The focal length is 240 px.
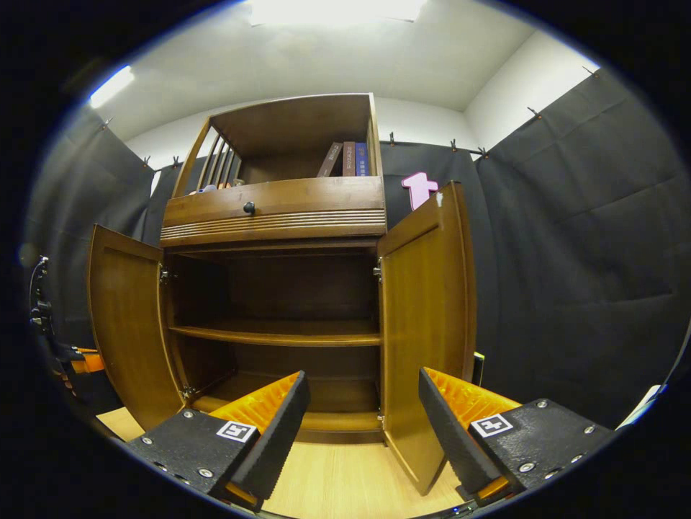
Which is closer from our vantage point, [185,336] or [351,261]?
[185,336]

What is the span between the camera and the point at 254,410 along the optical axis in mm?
87

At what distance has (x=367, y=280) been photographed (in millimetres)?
839

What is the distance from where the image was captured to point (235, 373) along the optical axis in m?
0.755

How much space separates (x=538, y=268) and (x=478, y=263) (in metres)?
0.317

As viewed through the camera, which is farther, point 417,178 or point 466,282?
point 417,178

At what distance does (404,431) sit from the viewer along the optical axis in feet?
0.958

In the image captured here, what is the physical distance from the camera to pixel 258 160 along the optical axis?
0.915 m

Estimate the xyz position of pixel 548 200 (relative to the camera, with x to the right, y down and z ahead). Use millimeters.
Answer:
(889, -309, 679)

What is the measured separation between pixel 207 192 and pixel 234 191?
0.079 m

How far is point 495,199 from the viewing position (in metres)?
1.048

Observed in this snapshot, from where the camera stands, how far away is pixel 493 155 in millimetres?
1040

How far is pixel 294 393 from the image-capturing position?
112mm

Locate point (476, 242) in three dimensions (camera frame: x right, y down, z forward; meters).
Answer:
(0.662, -0.102, 1.025)

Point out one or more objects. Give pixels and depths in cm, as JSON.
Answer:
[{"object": "shoe cabinet", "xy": [271, 216], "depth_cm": 45.5}, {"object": "shelf", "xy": [278, 335], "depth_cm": 49.1}]

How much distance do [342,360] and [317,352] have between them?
0.105 m

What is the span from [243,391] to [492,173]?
1.689 m
